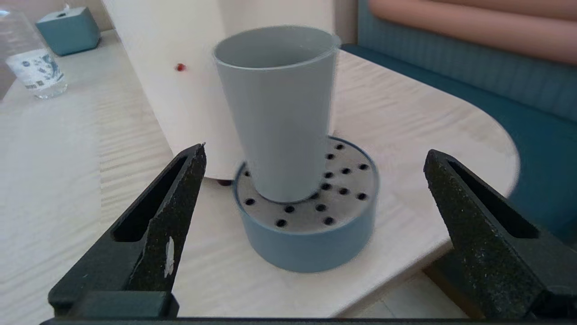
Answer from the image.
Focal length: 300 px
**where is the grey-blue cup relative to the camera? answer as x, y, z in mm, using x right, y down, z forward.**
(-8, -77, 214)

